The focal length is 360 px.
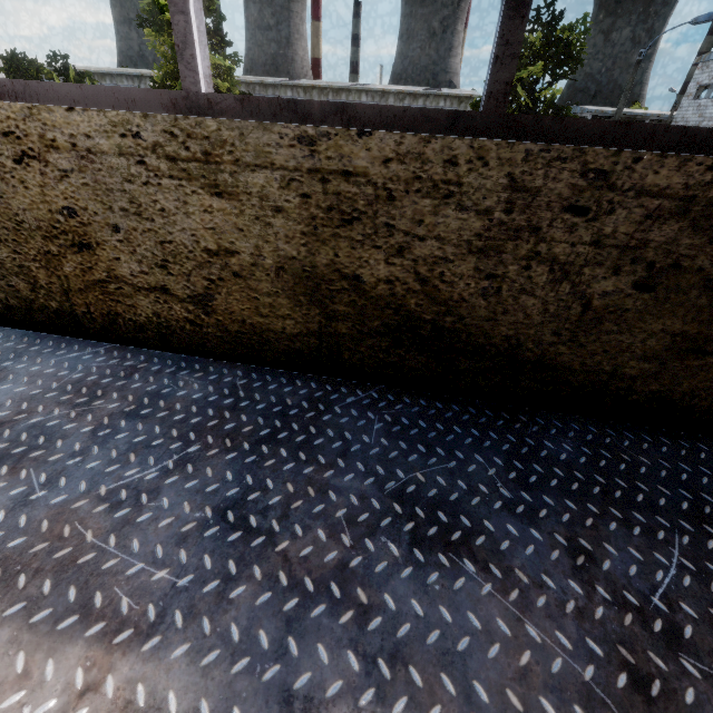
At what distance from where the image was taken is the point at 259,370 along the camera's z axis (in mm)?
1562

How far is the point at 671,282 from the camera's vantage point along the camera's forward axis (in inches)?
43.9

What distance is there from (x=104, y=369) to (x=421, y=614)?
1.49m

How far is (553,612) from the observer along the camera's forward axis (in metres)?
0.84

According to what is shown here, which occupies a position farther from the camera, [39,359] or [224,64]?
[224,64]

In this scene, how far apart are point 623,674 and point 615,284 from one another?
1.02 metres

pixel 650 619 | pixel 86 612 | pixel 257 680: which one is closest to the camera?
pixel 257 680

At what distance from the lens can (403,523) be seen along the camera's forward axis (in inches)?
39.7

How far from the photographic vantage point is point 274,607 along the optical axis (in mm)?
816

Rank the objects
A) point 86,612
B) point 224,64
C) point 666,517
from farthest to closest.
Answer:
point 224,64 → point 666,517 → point 86,612

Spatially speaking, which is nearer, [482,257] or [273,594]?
[273,594]

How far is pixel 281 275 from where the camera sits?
52.3 inches

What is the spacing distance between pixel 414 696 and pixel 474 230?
1.18m

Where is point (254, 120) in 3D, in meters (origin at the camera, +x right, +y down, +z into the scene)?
(-0.32, -0.74, 1.12)

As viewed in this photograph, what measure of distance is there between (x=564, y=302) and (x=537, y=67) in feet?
54.1

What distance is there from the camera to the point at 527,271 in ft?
3.84

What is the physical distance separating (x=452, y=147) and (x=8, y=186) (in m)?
1.60

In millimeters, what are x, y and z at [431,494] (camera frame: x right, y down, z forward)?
(231, 422, 1093)

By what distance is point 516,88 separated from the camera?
13.5m

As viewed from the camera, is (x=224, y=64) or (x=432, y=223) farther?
(x=224, y=64)

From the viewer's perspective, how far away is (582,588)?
2.93 feet

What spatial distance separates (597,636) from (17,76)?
24.9 m

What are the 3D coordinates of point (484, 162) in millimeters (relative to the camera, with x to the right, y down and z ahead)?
(368, -560, 1027)
